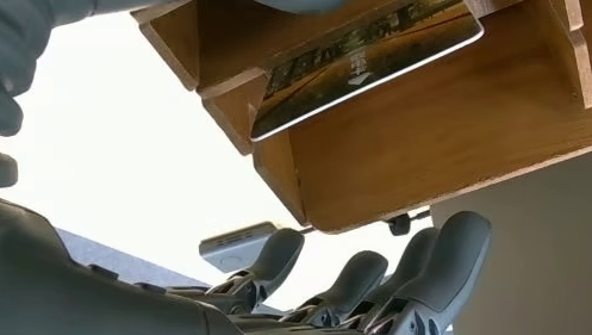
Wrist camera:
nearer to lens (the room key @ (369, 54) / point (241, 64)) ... room key @ (369, 54)
